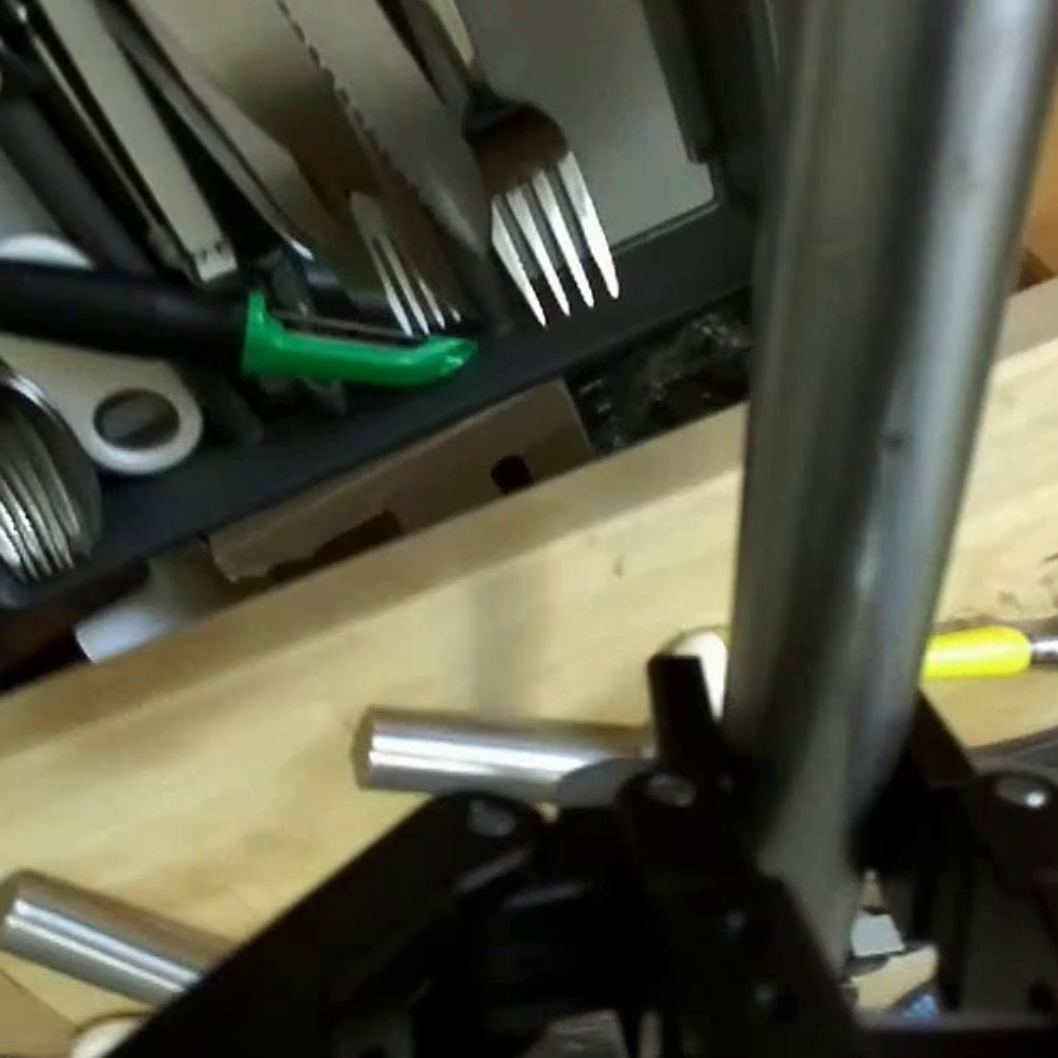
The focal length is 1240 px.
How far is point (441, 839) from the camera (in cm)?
11.7
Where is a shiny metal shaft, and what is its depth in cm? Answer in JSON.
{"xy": [913, 73], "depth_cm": 9.4}
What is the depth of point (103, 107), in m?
0.380
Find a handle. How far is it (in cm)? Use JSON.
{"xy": [974, 653], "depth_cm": 36.5}
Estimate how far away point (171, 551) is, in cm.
50.0
